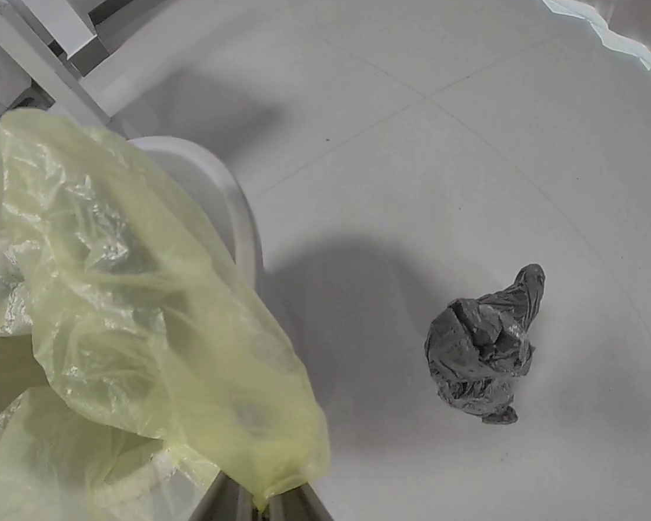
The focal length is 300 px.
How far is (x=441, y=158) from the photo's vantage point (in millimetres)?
434

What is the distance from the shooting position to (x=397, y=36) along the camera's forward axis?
0.586 metres

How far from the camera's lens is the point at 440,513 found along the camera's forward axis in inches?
9.83

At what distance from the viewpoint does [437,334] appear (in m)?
0.226

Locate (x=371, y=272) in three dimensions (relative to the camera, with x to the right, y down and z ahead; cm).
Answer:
(5.5, 1.4, 37.3)

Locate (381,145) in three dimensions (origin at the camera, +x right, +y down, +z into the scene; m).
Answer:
(0.087, -0.171, 0.455)

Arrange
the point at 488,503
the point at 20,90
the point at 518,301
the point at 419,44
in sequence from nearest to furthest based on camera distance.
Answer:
1. the point at 518,301
2. the point at 488,503
3. the point at 419,44
4. the point at 20,90

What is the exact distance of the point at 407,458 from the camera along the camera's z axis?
27.8cm

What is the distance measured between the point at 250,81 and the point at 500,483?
0.754m

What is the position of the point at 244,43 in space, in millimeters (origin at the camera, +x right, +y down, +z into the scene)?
(-174, -546, 665)

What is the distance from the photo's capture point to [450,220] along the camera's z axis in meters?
0.390

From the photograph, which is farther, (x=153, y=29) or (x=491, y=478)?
(x=153, y=29)

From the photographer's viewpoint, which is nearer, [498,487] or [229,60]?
[498,487]

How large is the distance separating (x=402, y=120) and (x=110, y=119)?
69.2cm

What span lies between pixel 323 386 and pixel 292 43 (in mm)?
703

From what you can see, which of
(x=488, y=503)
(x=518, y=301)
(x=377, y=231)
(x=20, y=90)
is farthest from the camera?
(x=20, y=90)

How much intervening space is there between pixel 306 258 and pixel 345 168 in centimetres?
15.1

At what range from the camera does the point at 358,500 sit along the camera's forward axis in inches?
10.33

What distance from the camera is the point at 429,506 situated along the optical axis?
0.254 meters

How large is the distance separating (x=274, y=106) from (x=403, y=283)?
0.392 metres

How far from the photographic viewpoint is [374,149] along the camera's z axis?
1.486 ft

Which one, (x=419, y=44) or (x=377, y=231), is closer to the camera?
(x=377, y=231)

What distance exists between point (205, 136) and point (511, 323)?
549 millimetres
